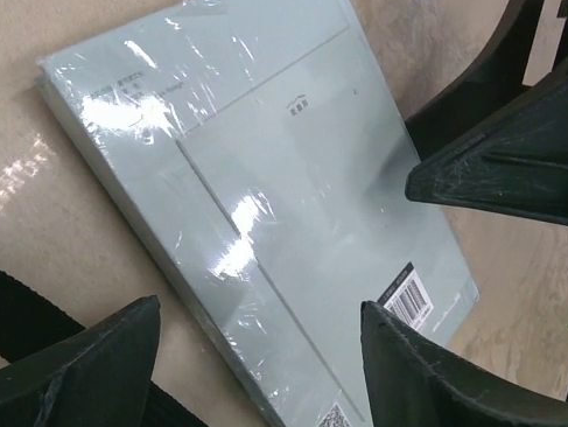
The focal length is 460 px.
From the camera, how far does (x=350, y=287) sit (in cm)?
21.8

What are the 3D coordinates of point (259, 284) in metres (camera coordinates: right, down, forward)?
(-0.010, 0.030, 0.191)

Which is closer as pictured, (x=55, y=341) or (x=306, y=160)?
(x=55, y=341)

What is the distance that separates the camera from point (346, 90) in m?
0.226

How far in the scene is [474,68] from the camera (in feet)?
0.845

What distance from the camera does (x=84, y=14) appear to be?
0.180 metres

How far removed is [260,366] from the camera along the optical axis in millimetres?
189

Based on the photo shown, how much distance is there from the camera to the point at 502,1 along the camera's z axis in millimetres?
377

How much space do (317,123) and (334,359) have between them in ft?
0.364

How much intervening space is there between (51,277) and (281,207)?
0.094m

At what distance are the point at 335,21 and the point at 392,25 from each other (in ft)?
0.273

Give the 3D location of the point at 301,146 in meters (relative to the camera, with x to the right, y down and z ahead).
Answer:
(0.008, -0.030, 0.207)

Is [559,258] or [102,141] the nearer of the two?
[102,141]

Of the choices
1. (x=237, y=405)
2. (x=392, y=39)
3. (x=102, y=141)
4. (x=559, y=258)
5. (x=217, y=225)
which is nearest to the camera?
(x=102, y=141)

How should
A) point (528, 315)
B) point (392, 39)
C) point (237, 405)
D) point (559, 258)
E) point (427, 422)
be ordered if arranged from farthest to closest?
point (559, 258)
point (528, 315)
point (392, 39)
point (237, 405)
point (427, 422)

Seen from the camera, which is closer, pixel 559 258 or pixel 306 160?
pixel 306 160

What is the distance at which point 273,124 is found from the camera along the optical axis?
0.656ft

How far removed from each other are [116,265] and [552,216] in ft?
0.605

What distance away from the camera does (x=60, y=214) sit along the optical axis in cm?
16.8

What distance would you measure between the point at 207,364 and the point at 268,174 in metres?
0.088

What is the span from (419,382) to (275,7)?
17.5 cm

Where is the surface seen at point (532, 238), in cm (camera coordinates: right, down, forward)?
(21.0, 2.1, 38.1)

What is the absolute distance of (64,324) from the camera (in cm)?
16.4
